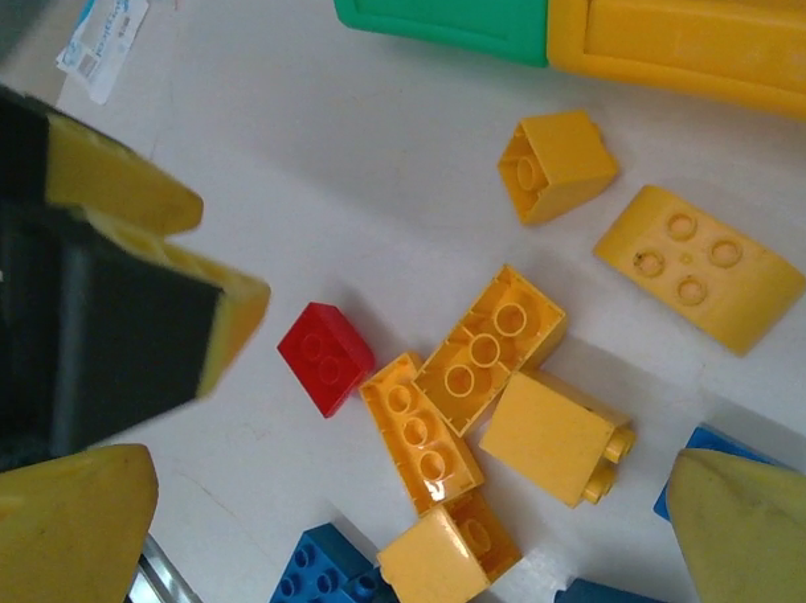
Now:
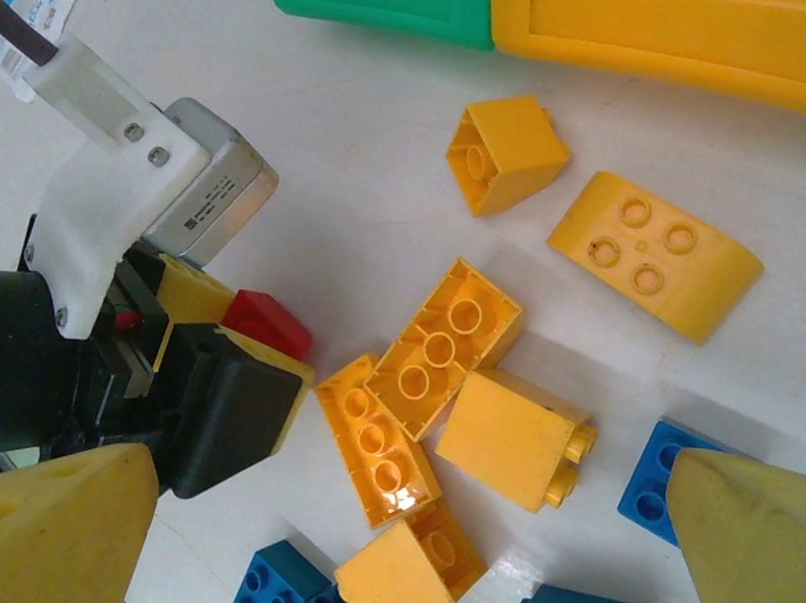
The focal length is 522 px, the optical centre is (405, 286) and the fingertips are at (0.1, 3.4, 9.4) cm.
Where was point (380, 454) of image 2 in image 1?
[423, 446]
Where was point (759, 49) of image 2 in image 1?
out of view
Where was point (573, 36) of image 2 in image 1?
[627, 57]
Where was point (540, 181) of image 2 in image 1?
[588, 193]
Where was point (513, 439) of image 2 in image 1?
[554, 436]
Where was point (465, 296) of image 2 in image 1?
[510, 301]
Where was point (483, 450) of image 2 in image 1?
[525, 445]
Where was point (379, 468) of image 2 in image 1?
[423, 459]
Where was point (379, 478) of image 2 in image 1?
[423, 468]
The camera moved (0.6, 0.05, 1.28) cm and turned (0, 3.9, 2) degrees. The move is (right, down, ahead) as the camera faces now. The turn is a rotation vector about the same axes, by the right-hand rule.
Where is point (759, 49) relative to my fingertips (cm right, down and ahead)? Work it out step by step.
Same point in image 1: out of view, so can't triangulate
Estimated depth: about 14.0 cm
Right of the camera: about 9.6 cm
Down from the camera: about -6.5 cm
Offset = (right, down, depth) - fingertips = (9.6, -6.5, 14.0) - (0.1, 3.4, 9.4) = (9.5, -9.9, 4.6) cm
Would the fingertips close on that exact spot? no
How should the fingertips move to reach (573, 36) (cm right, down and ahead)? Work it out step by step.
Same point in image 1: (627, 57)
Lens distortion: small
With the camera's turn undone = (627, 57) rotated by (0, -3.9, -2) degrees = (578, 56)
Shift in y = 56 - 36 = 20 px
Pixels from centre = 56 - 286 = -230 px
Depth = (focal length * move down - pixels from centre * move ahead) / shift = (522 * 0.05 - (-230) * 1.28) / 20 = (26.1 - (-294.4)) / 20 = 320.5 / 20 = 16.0 cm
Right of the camera = (x - centre x) * depth / focal length = (573 - 405) * 16.0 / 522 = 5.1 cm
Down from the camera = (y - centre y) * depth / focal length = (36 - 286) * 16.0 / 522 = -7.7 cm
Offset = (right, down, depth) - fingertips = (5.1, -7.7, 16.0) - (0.1, 3.4, 9.4) = (5.0, -11.1, 6.6) cm
Would the fingertips close on that exact spot? no
